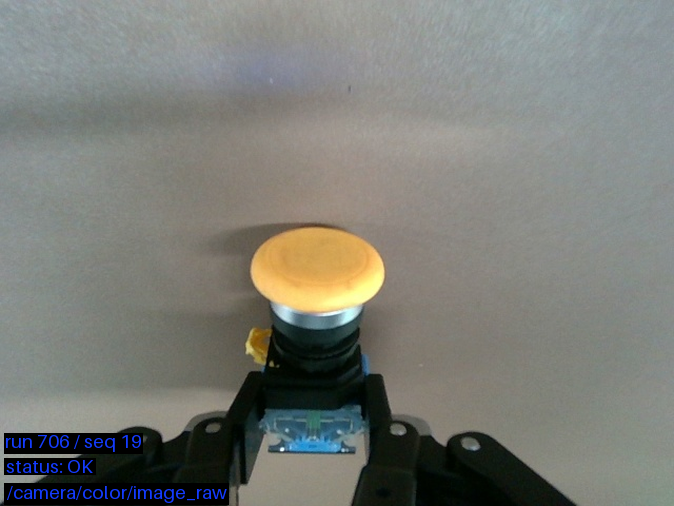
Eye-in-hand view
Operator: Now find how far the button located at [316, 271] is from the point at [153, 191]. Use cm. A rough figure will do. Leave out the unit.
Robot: 6
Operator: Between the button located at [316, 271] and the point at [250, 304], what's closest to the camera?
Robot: button located at [316, 271]
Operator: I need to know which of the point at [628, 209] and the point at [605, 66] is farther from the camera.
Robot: point at [628, 209]
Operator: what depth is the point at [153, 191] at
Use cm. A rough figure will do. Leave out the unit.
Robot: 13
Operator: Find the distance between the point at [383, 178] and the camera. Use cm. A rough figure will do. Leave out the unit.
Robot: 13
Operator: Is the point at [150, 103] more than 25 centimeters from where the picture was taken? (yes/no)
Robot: no
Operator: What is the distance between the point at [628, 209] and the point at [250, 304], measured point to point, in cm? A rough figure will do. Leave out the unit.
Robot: 14
